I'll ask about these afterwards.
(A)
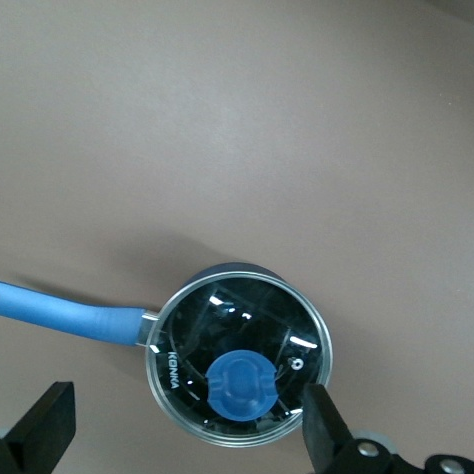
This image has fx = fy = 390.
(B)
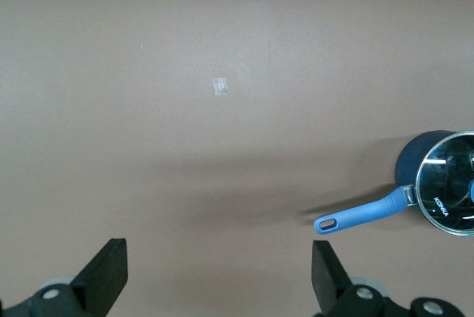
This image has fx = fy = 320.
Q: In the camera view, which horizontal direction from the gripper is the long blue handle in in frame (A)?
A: left
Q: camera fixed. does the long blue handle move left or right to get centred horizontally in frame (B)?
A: left
